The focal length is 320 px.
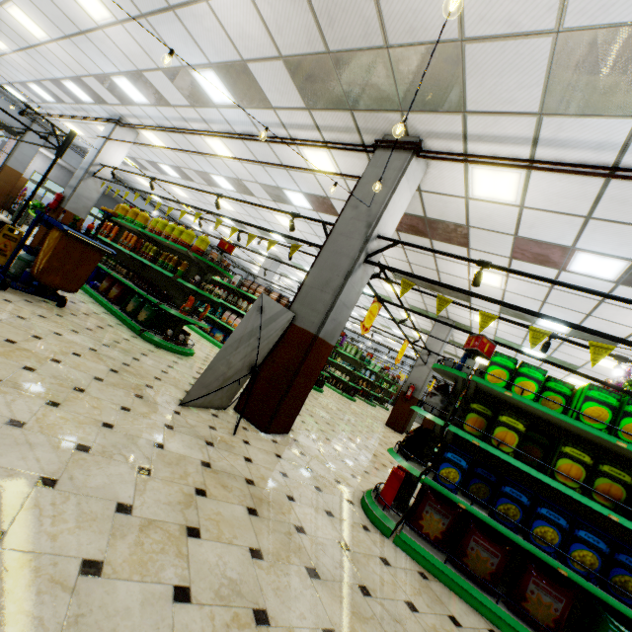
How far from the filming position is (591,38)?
2850mm

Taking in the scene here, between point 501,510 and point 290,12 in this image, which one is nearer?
point 501,510

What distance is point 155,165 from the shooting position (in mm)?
13281

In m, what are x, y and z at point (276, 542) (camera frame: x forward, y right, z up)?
(2.31, -0.29, -1.66)

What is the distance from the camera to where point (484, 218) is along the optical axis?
19.4ft

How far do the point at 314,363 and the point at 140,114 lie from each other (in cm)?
945

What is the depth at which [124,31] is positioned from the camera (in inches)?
238

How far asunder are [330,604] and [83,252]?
5.27 m

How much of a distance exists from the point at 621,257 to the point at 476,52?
13.4 feet

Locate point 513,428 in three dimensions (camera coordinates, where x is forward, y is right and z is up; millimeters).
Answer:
(3164, 1973, -1122)

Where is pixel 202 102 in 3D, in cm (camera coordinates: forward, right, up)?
(699, -250, 473)

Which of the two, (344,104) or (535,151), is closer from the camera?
(535,151)

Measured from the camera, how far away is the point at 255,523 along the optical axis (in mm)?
2395

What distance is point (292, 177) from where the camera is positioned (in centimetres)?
817

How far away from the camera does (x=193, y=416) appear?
3.74 m

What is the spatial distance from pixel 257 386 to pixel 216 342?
18.5 feet

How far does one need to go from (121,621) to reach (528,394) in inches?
146

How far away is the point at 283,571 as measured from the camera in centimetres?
207

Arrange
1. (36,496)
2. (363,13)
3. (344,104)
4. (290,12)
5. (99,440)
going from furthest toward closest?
1. (344,104)
2. (290,12)
3. (363,13)
4. (99,440)
5. (36,496)

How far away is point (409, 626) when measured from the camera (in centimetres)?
218

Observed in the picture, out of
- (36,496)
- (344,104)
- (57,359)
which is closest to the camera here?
(36,496)

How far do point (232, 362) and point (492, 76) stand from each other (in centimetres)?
453
